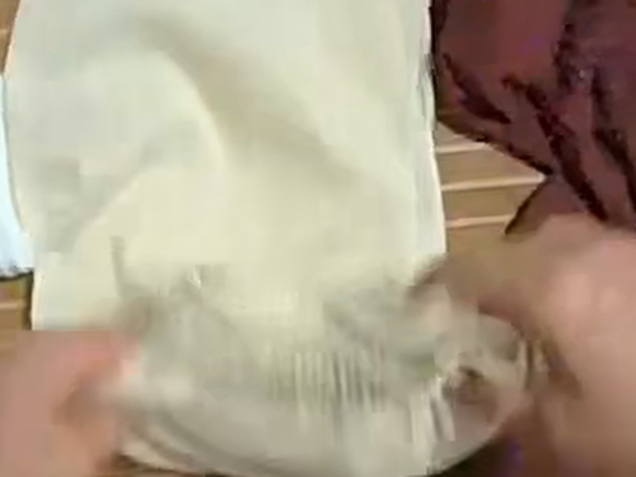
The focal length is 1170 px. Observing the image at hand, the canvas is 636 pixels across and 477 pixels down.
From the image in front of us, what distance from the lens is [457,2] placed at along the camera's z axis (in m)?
0.62

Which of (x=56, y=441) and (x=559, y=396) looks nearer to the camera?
(x=559, y=396)

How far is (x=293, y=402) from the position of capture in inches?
17.87

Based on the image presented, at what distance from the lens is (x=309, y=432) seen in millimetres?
465

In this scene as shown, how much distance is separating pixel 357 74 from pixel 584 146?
0.409ft

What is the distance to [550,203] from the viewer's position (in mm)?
635

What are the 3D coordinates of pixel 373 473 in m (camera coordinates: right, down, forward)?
(0.022, 0.094, 0.481)

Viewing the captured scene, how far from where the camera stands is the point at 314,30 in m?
0.62

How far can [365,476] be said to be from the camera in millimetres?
487

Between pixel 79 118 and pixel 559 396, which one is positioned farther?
pixel 79 118

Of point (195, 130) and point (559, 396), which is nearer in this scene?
point (559, 396)

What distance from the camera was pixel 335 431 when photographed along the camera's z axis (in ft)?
1.52

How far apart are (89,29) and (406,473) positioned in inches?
10.86

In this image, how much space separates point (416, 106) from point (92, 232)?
18.5 cm

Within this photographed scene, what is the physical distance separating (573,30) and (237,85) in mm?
177

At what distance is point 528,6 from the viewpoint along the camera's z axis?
61.6cm

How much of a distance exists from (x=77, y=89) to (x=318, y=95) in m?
0.13

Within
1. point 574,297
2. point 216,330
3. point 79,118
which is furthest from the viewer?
point 79,118

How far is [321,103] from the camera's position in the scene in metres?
0.62

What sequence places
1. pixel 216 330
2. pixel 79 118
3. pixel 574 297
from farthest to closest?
pixel 79 118 → pixel 216 330 → pixel 574 297

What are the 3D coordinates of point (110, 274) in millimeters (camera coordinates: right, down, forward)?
(-107, 19, 600)

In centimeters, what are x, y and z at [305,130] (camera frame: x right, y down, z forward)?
(-0.7, -5.8, 62.1)

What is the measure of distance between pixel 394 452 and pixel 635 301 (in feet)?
0.43
